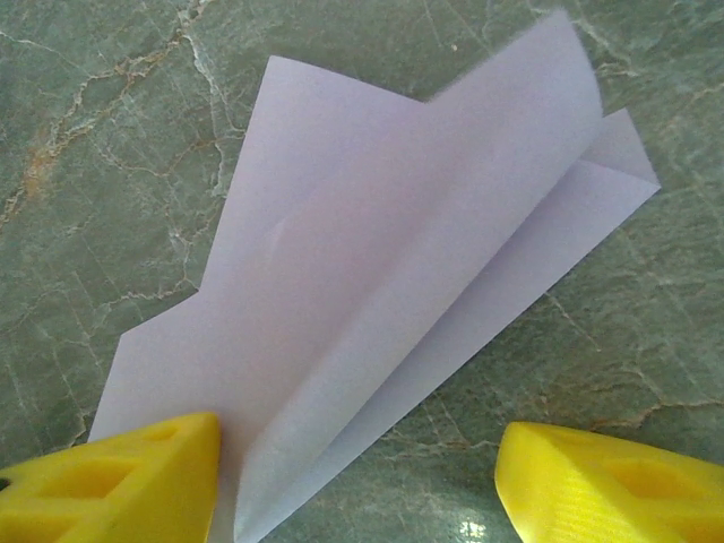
The distance of the paper at (385, 272) from the surface at (680, 267) is about 5 cm.
The distance of the surface at (260, 205) from the surface at (430, 510) is about 8 cm.
The distance of the surface at (658, 235) from the surface at (207, 515) is about 10 cm.
The distance of the surface at (411, 78) from the surface at (377, 248) is about 4 cm.
